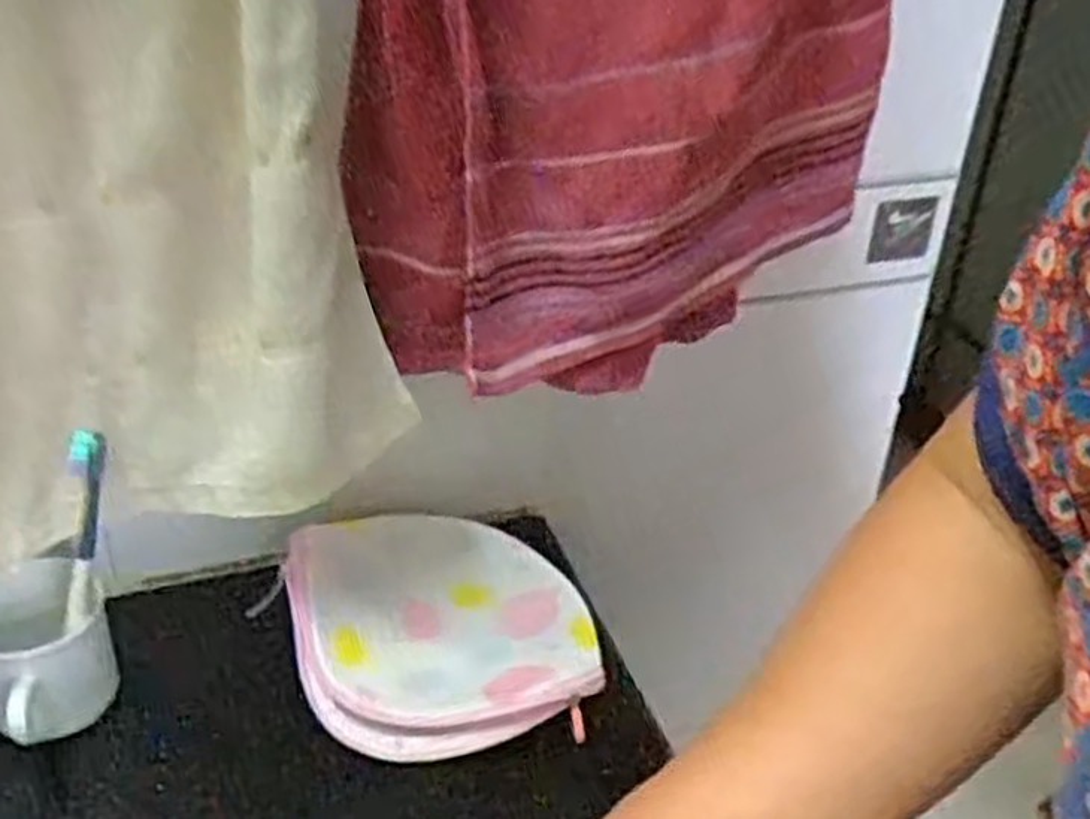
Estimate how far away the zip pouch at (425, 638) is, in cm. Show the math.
Edges: (293, 638), (598, 638)
Actual span ≈ 18.8 cm
Span in pixels = 598 - 293 = 305 px
Focal length ≈ 1100 px
Depth = focal length · actual span / span in pixels = 1100 · 18.8 / 305 = 67.8 cm
